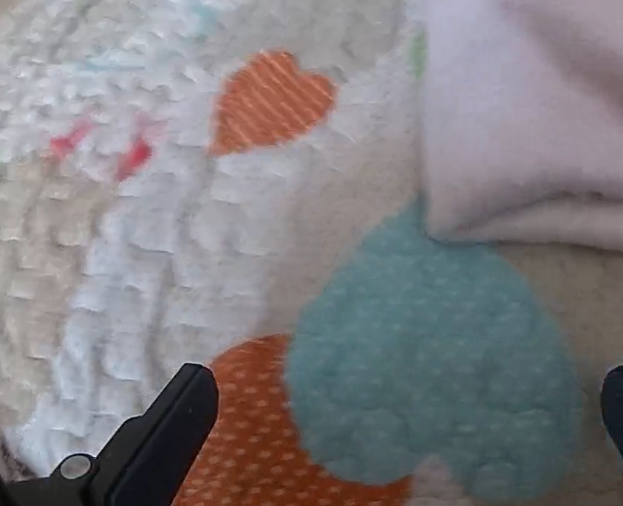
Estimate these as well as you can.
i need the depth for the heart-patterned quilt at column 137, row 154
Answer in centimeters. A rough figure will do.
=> 19 centimeters
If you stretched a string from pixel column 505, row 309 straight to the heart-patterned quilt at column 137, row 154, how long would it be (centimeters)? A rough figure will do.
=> 16 centimeters
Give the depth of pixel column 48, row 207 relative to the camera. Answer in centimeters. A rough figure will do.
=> 18 centimeters
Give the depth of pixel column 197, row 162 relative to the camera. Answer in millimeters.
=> 174 millimeters
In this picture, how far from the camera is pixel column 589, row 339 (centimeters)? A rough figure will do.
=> 11 centimeters
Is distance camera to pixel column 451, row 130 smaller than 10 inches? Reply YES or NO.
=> YES
